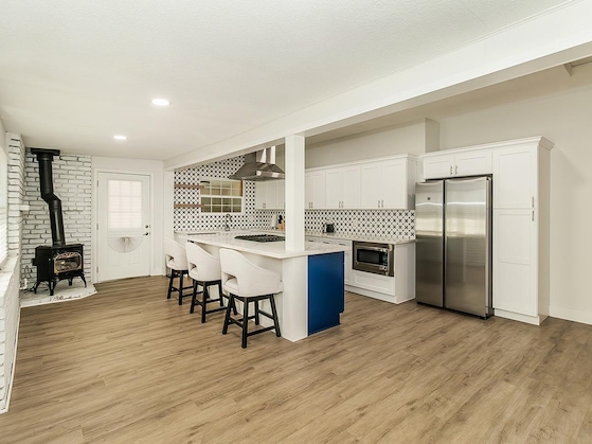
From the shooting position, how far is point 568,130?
4104mm

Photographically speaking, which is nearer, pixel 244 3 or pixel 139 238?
pixel 244 3

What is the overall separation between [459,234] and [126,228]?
584cm

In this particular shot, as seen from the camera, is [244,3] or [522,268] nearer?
[244,3]

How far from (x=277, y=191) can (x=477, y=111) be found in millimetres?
4008

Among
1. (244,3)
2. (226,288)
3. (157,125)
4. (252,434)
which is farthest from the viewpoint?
(157,125)

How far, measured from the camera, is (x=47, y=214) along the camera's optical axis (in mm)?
5797

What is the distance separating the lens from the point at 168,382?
2.65m

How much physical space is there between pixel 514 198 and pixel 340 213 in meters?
2.95

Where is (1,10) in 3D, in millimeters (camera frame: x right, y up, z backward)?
(-1520, 1093, -1740)

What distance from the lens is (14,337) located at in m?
3.24

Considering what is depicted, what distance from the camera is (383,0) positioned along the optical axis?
172 centimetres

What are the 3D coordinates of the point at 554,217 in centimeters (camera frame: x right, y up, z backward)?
(316, 5, -424)

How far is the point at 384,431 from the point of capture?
2066 millimetres

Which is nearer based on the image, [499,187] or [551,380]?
[551,380]

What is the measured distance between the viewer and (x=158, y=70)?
98.7 inches

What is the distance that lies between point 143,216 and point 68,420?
511cm

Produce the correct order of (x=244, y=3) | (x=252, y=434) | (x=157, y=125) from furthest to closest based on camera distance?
(x=157, y=125) → (x=252, y=434) → (x=244, y=3)

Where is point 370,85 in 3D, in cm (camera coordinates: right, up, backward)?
(60, 110, -277)

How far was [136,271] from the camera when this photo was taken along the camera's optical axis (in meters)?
6.78

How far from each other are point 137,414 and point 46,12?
2.41m

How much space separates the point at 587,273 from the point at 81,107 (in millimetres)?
5819

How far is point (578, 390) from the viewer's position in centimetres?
255
